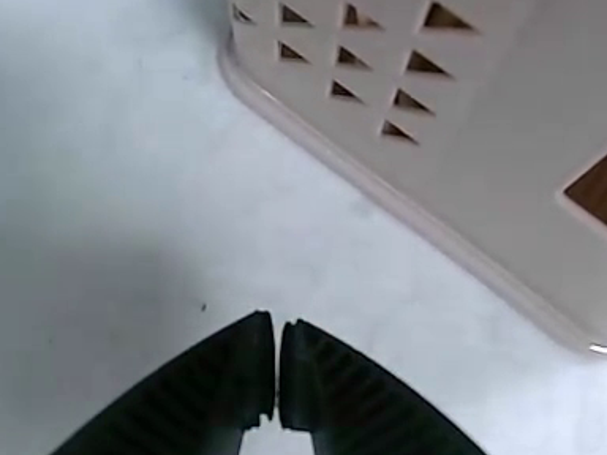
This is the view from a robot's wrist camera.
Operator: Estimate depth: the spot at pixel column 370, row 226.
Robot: 192 mm.
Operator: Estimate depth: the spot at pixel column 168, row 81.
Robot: 202 mm.
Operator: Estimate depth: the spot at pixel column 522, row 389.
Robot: 183 mm.
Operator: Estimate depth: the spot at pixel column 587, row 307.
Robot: 176 mm.
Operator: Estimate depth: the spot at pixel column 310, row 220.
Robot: 193 mm.
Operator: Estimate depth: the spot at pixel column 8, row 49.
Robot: 203 mm.
